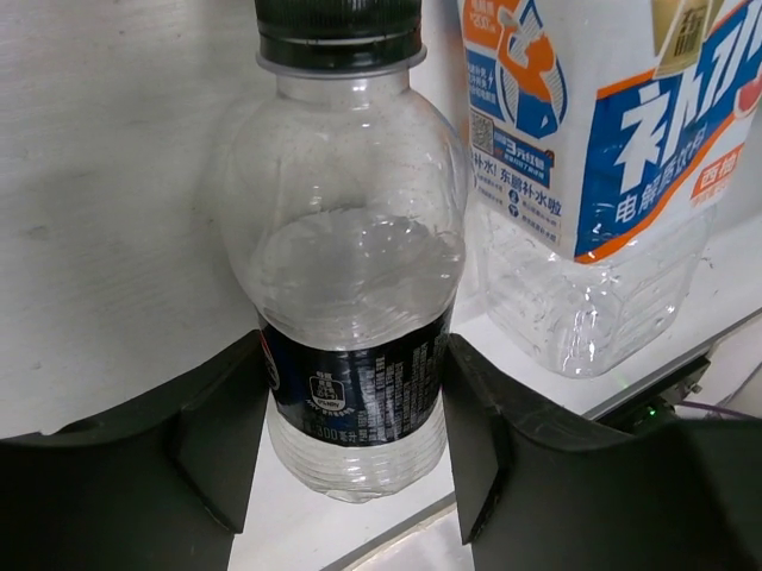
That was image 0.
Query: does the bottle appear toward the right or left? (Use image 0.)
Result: right
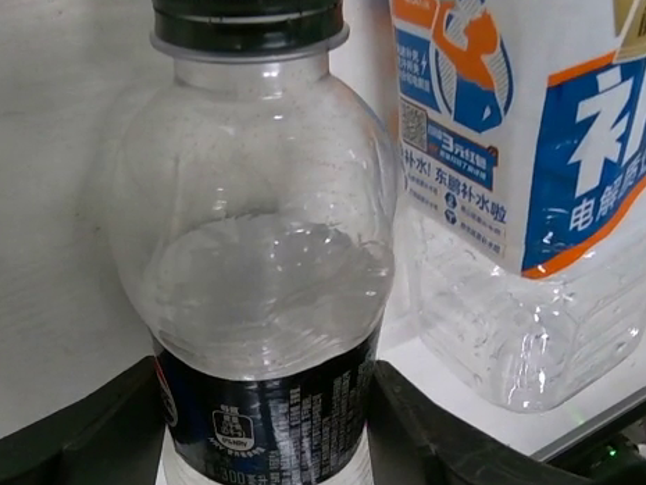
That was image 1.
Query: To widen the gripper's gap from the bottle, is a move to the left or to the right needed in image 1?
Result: left
